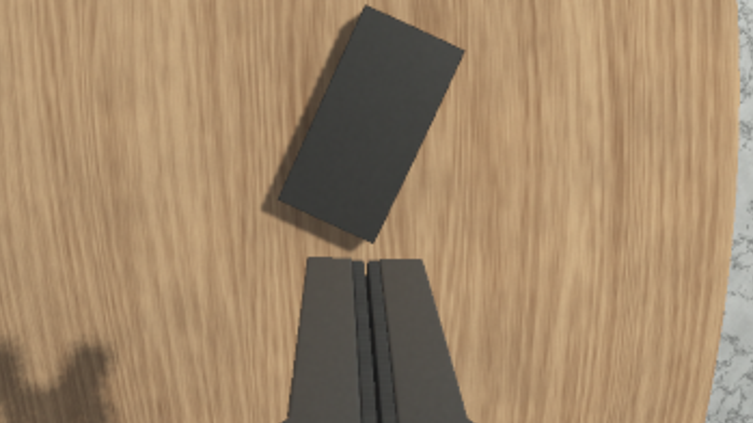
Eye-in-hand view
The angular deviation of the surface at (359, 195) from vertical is 90 degrees.
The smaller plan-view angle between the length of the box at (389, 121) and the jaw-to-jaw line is 68 degrees.
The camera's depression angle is 77 degrees.
